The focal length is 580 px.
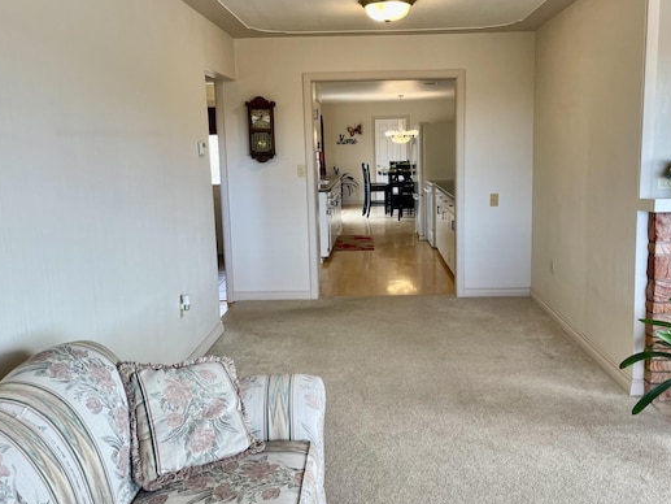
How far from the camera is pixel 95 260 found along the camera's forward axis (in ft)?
8.38

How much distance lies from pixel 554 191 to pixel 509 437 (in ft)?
7.90

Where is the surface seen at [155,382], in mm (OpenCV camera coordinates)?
(-546, 395, 1802)

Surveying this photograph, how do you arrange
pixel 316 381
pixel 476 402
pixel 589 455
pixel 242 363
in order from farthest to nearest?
pixel 242 363
pixel 476 402
pixel 589 455
pixel 316 381

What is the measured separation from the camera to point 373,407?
10.5ft

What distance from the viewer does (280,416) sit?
6.43 ft

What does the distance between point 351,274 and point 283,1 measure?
3.31 m

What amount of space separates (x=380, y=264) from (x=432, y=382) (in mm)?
3590

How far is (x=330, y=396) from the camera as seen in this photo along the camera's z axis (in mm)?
3358

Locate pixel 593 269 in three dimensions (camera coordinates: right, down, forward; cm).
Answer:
(167, 11, 374)

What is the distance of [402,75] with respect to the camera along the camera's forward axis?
5173mm

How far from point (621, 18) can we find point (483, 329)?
234 cm

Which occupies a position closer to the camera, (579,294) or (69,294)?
(69,294)

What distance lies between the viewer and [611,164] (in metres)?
3.40

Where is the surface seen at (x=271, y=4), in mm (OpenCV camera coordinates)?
(-435, -1697, 3988)

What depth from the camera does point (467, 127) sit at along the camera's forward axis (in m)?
5.22

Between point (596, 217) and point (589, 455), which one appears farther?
point (596, 217)

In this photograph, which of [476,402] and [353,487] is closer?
[353,487]

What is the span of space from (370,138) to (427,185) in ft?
16.6

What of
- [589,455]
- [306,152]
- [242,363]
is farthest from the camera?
[306,152]

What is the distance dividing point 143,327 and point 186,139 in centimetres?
136

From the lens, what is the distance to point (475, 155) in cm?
526

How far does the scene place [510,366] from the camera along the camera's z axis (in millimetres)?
3723
